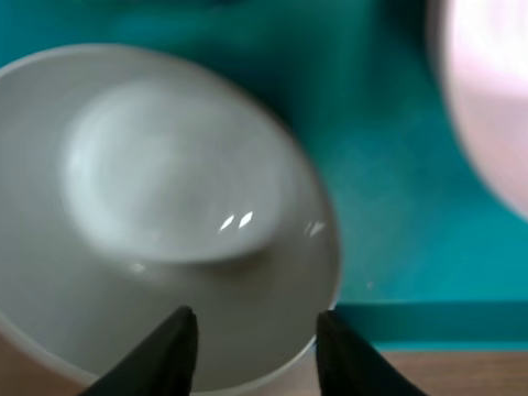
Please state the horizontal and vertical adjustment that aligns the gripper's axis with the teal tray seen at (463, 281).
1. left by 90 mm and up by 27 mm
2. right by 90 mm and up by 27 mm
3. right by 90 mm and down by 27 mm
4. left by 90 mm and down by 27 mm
3
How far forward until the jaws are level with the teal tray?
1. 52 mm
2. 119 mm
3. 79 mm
1
